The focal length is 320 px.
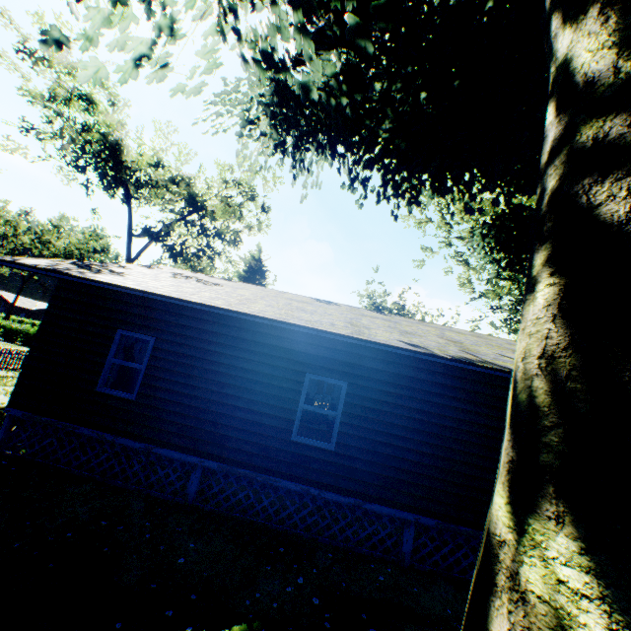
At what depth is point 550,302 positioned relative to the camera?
5.46 feet

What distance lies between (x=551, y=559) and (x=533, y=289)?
133 centimetres

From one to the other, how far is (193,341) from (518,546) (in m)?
7.71

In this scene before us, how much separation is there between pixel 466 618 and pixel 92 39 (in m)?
9.00

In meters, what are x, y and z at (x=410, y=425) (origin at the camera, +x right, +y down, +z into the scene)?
(2.24, 2.59, 7.43)

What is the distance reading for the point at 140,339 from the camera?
12312 mm

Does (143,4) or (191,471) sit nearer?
(143,4)

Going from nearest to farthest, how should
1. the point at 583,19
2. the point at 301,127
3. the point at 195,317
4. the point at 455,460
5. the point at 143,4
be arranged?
the point at 583,19
the point at 143,4
the point at 455,460
the point at 195,317
the point at 301,127

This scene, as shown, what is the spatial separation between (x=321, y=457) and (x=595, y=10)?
7.68 meters

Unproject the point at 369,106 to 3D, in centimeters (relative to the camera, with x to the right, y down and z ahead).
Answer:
(193, -749, 1133)

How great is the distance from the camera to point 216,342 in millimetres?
8000

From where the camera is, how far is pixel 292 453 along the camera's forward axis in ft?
24.2

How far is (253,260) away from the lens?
116ft

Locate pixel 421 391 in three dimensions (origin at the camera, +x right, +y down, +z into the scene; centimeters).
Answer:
(255, 184, 758)

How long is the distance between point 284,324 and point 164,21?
6377 millimetres

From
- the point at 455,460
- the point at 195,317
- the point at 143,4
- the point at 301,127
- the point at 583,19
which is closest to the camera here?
the point at 583,19

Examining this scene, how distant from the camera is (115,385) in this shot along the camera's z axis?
451 inches

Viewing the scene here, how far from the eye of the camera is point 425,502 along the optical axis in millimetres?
7078

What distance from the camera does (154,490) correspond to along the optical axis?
24.3 ft

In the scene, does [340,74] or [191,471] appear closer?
[340,74]

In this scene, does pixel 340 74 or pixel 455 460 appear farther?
pixel 455 460

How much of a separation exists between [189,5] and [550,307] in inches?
330

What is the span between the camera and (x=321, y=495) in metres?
7.08
